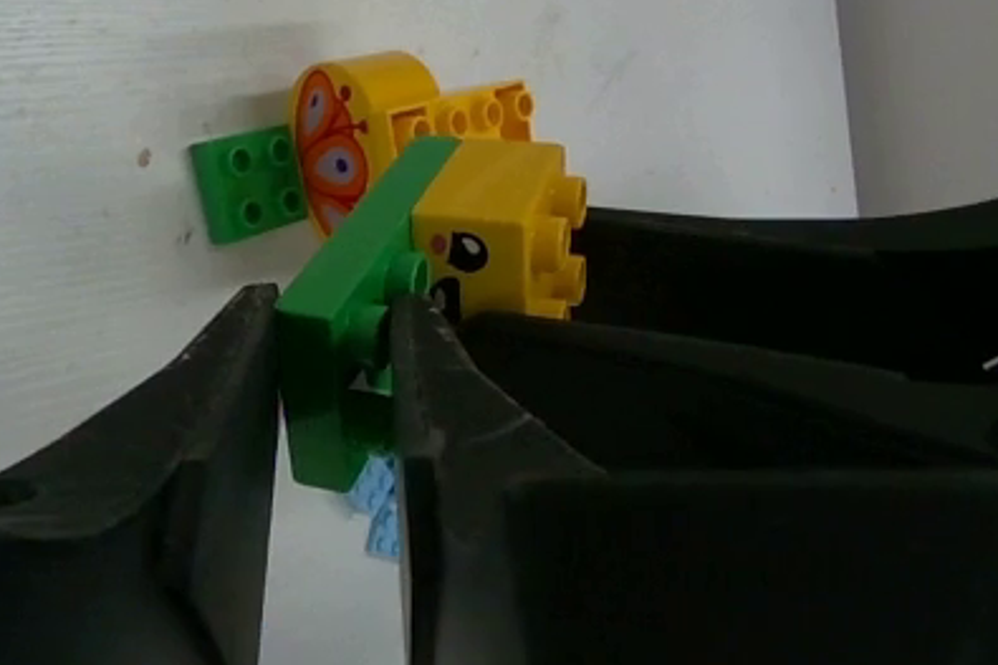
[request] Does a push to the left in the image carry the small green square plastic brick at (246, 173) toward or away from the yellow lego at (499, 213)?
[reply] away from
[request] If the yellow lego at (499, 213) is to end up where the small green square plastic brick at (246, 173) is now, must it go right or left in the camera view?
[reply] left
[request] If someone said the small green square plastic brick at (246, 173) is farther from the camera than the yellow lego at (499, 213), would they be right or wrong?
[reply] right
[request] Which direction should the small green square plastic brick at (246, 173) be pushed, toward the camera or away from the camera, so it ends up the same distance from the lens as the yellow lego at (499, 213)?
[reply] toward the camera
